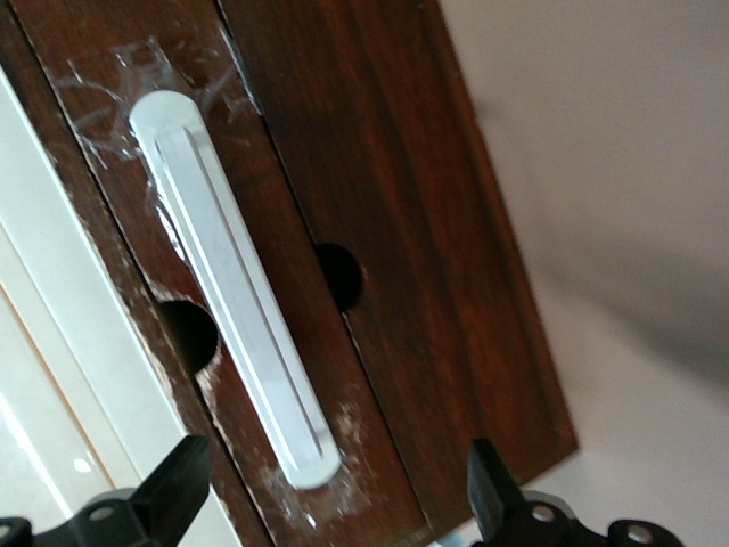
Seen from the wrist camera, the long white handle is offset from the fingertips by 50 millimetres to the left.
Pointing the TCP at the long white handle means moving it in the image up.
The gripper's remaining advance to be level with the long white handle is 52 millimetres.
